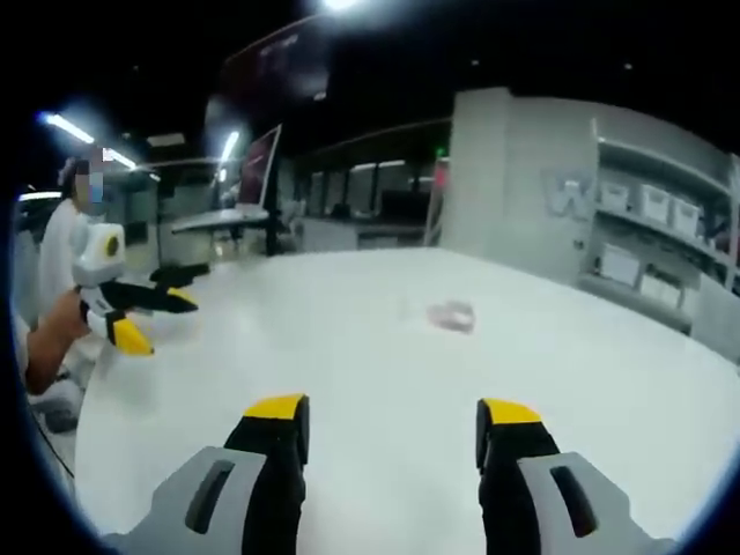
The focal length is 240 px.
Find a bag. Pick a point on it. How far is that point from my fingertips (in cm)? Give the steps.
Where the fingertips would meet: pixel (405, 384), depth ≈ 12.8 cm
Bag: pixel (451, 315), depth ≈ 42.1 cm
Forward = object depth - fingertip depth = 42.1 - 12.8 = 29.3 cm
Right of the fingertips ≈ 10.6 cm
Down from the fingertips ≈ -0.2 cm
Total distance = sqrt(forward^2 + right^2 + down^2) = sqrt(29.3^2 + 10.6^2 + (-0.2)^2) = 31.2 cm
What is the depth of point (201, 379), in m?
0.194
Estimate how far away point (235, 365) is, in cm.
23.2
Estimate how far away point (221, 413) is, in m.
0.163
